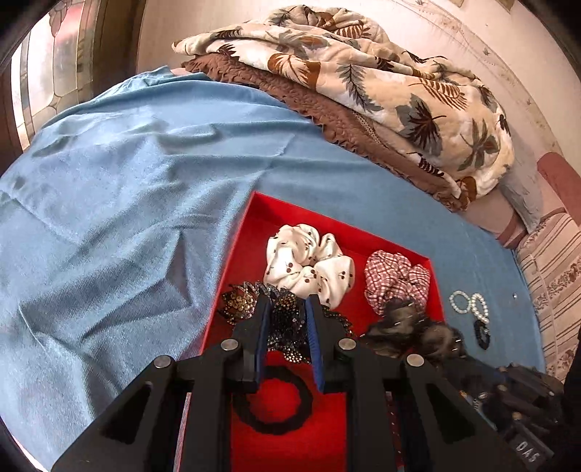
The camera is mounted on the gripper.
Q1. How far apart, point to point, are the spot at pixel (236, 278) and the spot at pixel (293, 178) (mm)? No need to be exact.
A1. about 176 mm

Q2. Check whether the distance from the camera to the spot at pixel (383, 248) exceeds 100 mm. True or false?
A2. true

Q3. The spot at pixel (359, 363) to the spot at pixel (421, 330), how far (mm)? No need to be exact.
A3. about 103 mm

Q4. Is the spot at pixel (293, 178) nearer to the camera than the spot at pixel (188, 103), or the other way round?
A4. the spot at pixel (293, 178)

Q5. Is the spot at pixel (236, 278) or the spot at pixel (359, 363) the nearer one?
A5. the spot at pixel (359, 363)

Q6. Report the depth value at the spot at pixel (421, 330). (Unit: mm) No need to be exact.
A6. about 136 mm

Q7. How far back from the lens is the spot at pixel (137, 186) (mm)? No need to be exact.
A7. about 203 mm

